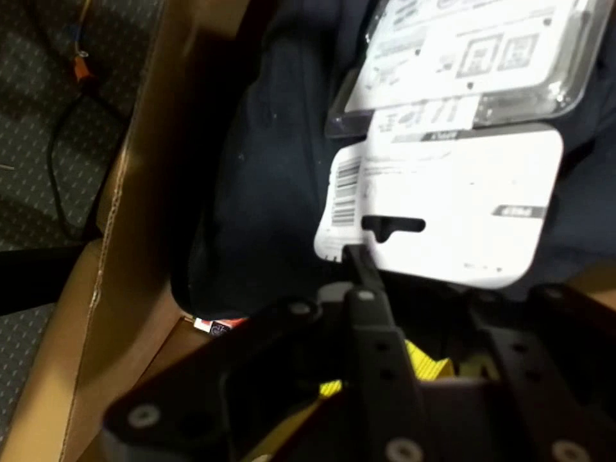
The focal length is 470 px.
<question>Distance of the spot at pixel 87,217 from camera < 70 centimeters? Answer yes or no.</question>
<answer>No</answer>
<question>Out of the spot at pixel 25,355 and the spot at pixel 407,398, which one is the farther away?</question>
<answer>The spot at pixel 25,355</answer>
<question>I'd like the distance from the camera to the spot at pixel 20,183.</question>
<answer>103.4 centimeters</answer>
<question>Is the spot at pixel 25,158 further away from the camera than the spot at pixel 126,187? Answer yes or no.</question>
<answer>Yes</answer>
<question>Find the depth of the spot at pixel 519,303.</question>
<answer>12.4 centimeters</answer>
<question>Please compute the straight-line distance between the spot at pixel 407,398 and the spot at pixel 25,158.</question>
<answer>116.6 centimeters</answer>
